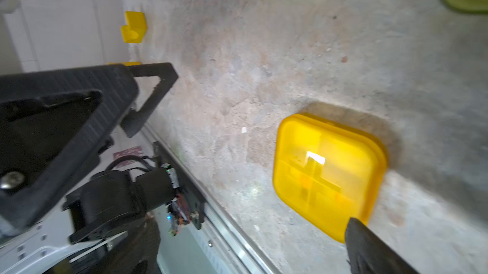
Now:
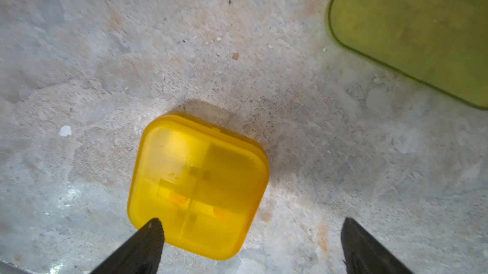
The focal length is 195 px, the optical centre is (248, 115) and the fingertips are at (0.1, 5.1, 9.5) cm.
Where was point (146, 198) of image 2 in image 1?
[283, 175]
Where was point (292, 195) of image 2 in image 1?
[431, 200]
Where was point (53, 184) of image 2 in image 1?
[239, 163]
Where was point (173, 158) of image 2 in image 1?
[297, 145]
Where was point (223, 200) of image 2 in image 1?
[337, 184]
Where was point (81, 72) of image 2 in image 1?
[249, 94]
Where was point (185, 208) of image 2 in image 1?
[308, 186]
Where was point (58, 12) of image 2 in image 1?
[239, 62]
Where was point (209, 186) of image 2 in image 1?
[325, 169]
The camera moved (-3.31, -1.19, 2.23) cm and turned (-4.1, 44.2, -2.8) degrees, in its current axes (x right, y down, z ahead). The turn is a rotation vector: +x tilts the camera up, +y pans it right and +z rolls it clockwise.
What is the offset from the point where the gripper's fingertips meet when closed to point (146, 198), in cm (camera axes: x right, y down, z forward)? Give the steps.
Same point in image 1: (283, 175)
Lens distortion: small
Corrected for the turn = (283, 175) rotated by (4.1, -44.2, 2.8) degrees = (114, 167)
Disparity in x = 114 - 146 = -32 px
Pixels from centre = 114 - 248 = -134 px
Depth = (focal length · move right - pixels from centre · move ahead) / disparity = (195 · (-3.31) - (-134) · 2.23) / (-32) = (-645.45 - (-298.82)) / (-32) = -346.63 / (-32) = 10.8 cm
Right of the camera ≈ -5.6 cm
Down from the camera ≈ 4.3 cm
Offset = (right, down, depth) - fingertips = (-5.6, 4.3, 10.8) - (0.1, 5.1, 9.5) = (-5.7, -0.8, 1.3) cm
Would closing now pinch that exact spot? no
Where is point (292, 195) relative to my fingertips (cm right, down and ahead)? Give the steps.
Same point in image 1: (431, 200)
Lens distortion: small
Corrected for the turn = (431, 200) rotated by (4.1, -44.2, 2.8) degrees = (241, 167)
Disparity in x = 241 - 292 = -51 px
Pixels from centre = 241 - 248 = -7 px
Depth = (focal length · move right - pixels from centre · move ahead) / disparity = (195 · (-3.31) - (-7) · 2.23) / (-51) = (-645.45 - (-15.61)) / (-51) = -629.84 / (-51) = 12.3 cm
Right of the camera ≈ 2.8 cm
Down from the camera ≈ 4.7 cm
Offset = (right, down, depth) - fingertips = (2.8, 4.7, 12.3) - (0.1, 5.1, 9.5) = (2.7, -0.4, 2.8) cm
Would closing now pinch that exact spot? no
